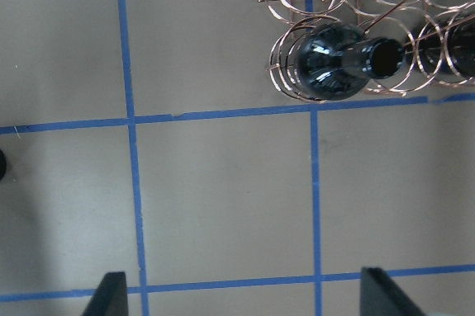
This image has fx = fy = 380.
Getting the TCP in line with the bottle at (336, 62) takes 9.0 centimetres to the right and 10.6 centimetres up.
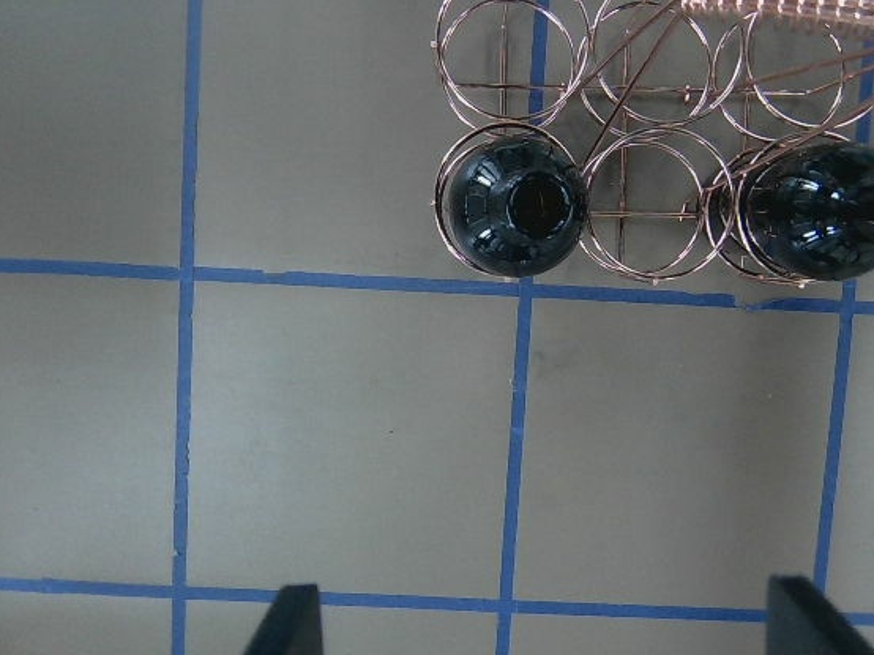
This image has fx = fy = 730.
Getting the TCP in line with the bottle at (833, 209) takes 15.3 centimetres to the right and 9.7 centimetres up.
